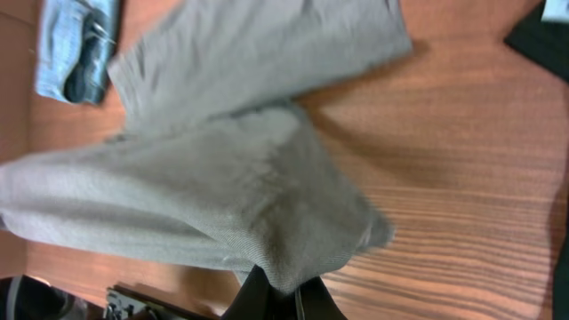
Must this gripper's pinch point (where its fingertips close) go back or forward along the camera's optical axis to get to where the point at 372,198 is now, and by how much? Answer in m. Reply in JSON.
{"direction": "forward", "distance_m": 0.260}

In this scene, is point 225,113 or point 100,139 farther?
point 100,139

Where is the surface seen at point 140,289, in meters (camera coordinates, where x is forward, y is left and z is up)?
(0.547, 0.269, -0.249)

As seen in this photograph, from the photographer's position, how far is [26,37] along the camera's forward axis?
777 millimetres

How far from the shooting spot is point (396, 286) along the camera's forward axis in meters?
0.339

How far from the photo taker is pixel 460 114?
315 millimetres

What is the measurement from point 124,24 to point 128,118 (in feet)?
0.666

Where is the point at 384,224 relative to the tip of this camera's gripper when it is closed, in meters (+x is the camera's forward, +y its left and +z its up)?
(0.252, -0.124, -0.044)

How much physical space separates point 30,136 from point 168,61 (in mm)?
542

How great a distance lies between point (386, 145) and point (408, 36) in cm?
13.1

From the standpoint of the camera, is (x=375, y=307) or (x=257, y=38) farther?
(x=257, y=38)

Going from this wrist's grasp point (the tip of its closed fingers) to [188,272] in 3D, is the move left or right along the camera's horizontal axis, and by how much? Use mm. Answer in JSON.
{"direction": "left", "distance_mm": 161}

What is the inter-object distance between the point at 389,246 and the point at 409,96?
18.0 cm

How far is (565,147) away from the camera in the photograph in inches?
10.79

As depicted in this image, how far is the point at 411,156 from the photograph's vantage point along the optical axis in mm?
336

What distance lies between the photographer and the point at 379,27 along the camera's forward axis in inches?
13.31

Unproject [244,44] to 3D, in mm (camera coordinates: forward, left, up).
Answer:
(445, 58, 178)

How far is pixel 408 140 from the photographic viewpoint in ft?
1.109

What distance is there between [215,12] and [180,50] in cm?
9.3

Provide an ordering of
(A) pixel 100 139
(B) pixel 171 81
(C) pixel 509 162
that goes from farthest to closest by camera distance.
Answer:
(A) pixel 100 139
(B) pixel 171 81
(C) pixel 509 162

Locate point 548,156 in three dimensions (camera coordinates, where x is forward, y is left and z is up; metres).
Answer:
(0.279, -0.261, 0.002)

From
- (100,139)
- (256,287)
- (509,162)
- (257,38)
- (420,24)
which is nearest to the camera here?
(256,287)

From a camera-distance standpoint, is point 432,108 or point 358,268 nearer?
point 432,108

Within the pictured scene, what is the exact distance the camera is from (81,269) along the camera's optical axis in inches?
25.24

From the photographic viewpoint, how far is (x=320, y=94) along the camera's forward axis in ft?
1.280

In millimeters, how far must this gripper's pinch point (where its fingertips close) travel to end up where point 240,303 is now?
36

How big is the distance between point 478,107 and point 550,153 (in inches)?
3.03
